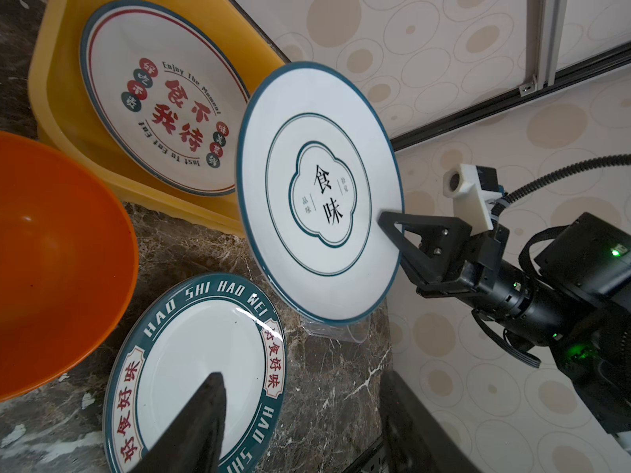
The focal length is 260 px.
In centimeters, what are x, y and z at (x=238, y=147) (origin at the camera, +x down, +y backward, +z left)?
(-4.9, -15.6, 4.7)

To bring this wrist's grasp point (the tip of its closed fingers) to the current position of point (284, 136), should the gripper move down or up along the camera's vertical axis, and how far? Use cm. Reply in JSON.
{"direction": "up", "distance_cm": 11.8}

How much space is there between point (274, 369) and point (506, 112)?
816mm

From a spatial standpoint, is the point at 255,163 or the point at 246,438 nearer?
the point at 255,163

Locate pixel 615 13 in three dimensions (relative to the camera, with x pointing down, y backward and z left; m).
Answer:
(-0.397, -0.541, -0.569)

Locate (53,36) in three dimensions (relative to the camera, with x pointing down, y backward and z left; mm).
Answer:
(-118, -159, 166)

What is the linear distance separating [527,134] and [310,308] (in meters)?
0.78

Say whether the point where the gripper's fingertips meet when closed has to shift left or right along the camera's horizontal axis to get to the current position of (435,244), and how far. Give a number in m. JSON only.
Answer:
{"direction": "right", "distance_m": 0.126}

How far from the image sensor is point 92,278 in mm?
157

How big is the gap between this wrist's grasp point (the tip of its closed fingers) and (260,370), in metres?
0.26

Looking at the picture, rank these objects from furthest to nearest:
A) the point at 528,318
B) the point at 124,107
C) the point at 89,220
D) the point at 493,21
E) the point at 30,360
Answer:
the point at 493,21
the point at 528,318
the point at 124,107
the point at 89,220
the point at 30,360

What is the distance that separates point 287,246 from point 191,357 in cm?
16.0

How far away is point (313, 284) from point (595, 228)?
25.3 cm

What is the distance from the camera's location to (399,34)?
1.804 feet

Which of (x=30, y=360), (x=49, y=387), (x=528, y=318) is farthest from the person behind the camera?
(x=528, y=318)

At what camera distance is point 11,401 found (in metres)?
0.17

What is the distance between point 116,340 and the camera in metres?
0.22

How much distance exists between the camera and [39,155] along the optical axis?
12.7cm

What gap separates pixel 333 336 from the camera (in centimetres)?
49.2

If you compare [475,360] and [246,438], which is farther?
[475,360]

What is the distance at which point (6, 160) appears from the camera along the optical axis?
0.12 metres

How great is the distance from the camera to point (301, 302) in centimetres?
18.3

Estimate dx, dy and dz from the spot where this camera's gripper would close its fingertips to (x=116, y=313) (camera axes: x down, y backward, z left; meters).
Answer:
(-0.010, -0.050, 0.107)

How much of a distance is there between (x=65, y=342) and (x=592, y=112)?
950mm

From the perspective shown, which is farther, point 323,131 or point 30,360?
point 323,131

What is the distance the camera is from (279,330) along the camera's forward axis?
343 millimetres

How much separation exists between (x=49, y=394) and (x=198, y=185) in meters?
0.20
